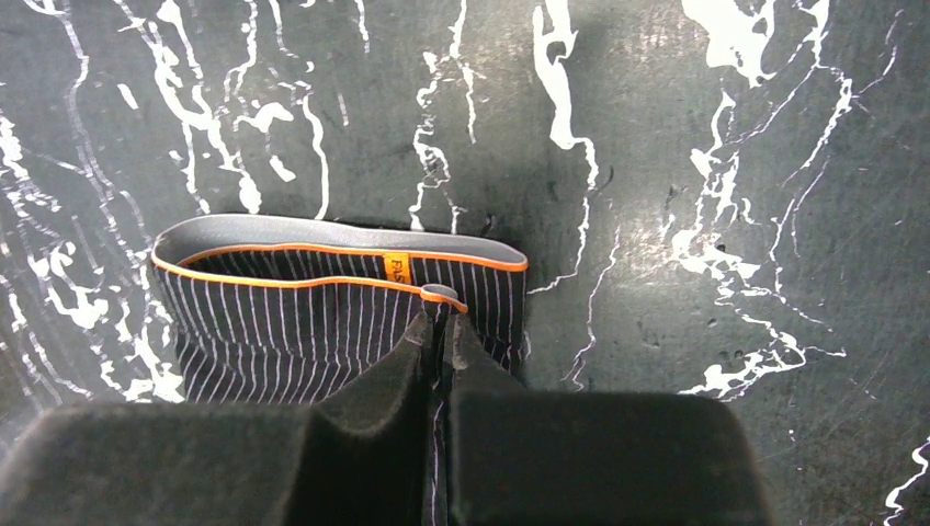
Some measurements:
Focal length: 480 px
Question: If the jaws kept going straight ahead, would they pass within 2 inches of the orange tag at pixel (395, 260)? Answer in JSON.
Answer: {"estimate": true}

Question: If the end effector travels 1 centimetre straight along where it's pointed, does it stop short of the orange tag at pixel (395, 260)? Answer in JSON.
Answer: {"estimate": true}

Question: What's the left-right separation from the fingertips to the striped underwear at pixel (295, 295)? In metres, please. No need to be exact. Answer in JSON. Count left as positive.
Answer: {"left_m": 0.06}

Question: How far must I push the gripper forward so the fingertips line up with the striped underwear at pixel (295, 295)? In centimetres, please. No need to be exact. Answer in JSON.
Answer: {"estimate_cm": 3}

